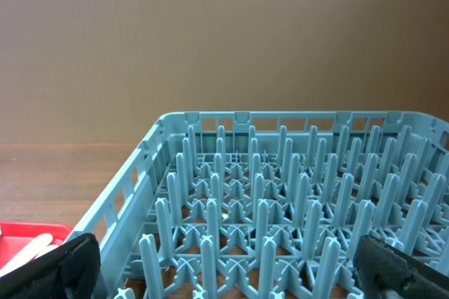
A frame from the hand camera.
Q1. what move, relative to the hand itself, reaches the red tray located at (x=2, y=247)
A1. left 28.5 centimeters, down 18.2 centimeters, forward 18.0 centimeters

